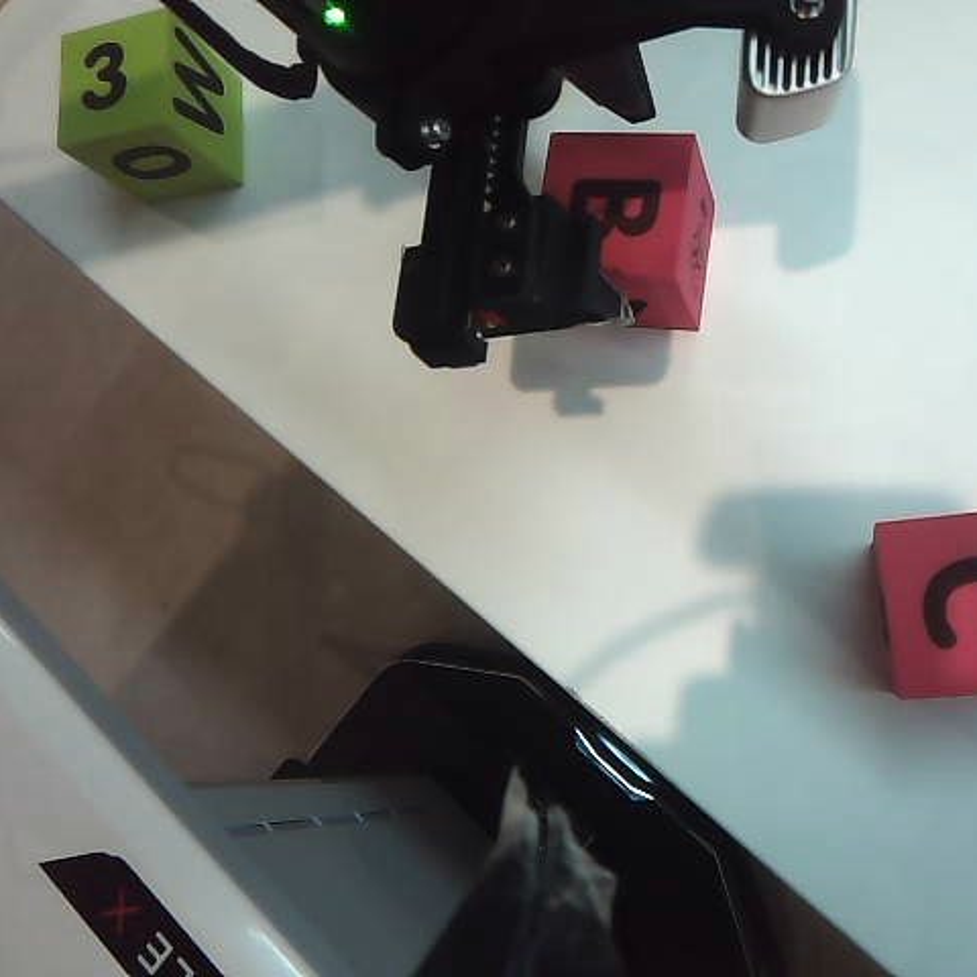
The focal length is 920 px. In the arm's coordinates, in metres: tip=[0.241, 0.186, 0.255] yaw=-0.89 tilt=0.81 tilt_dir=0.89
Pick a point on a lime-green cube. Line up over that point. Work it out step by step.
Lime-green cube: pixel (151, 100)
Spot straight below the gripper: (753, 750)
Error right in the image ≈ -0.223 m
Error up in the image ≈ 0.239 m
Image right, in the arm's axes = (cos(yaw), sin(yaw)) = (cos(-0.89), sin(-0.89)) = (0.629, -0.777)
Image up, in the arm's axes = (-sin(yaw), cos(yaw)) = (0.777, 0.629)
Move = error right · image right + error up · image up = -0.223 · (0.629, -0.777) + 0.239 · (0.777, 0.629) = (0.045, 0.324) m
Target = tip + move = (0.241, 0.186) + (0.045, 0.324) = (0.286, 0.510) m
Distance to move = √(0.045² + 0.324²) = 0.327 m
Already lined up (within 0.02 m)? 0.327 ≥ 0.02, so no
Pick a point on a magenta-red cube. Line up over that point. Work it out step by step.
Magenta-red cube: pixel (640, 182)
Spot straight below the gripper: (753, 750)
Error right in the image ≈ -0.029 m
Error up in the image ≈ 0.183 m
Image right, in the arm's axes = (cos(yaw), sin(yaw)) = (cos(-0.89), sin(-0.89)) = (0.629, -0.777)
Image up, in the arm's axes = (-sin(yaw), cos(yaw)) = (0.777, 0.629)
Move = error right · image right + error up · image up = -0.029 · (0.629, -0.777) + 0.183 · (0.777, 0.629) = (0.124, 0.138) m
Target = tip + move = (0.241, 0.186) + (0.124, 0.138) = (0.365, 0.324) m
Distance to move = √(0.124² + 0.138²) = 0.186 m
Already lined up (within 0.02 m)? 0.186 ≥ 0.02, so no
